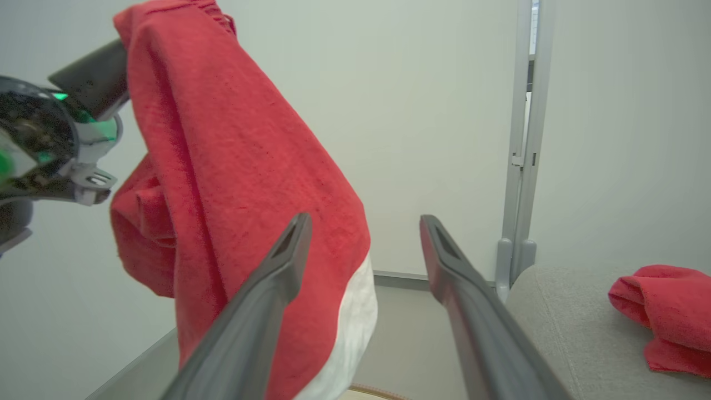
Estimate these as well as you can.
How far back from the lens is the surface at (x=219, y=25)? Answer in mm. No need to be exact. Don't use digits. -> one hundred forty-one millimetres
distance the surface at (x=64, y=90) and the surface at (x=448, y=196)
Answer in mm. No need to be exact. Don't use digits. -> eight hundred thirty-six millimetres
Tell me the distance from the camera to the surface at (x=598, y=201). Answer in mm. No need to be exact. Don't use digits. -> seven hundred nine millimetres
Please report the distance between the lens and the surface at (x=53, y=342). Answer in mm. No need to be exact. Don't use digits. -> five hundred thirty-four millimetres
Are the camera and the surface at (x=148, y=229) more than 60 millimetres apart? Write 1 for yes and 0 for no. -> 1
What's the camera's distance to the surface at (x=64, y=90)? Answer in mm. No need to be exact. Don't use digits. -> one hundred twenty millimetres
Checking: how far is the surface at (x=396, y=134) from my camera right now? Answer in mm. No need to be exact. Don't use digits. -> eight hundred thirty-two millimetres
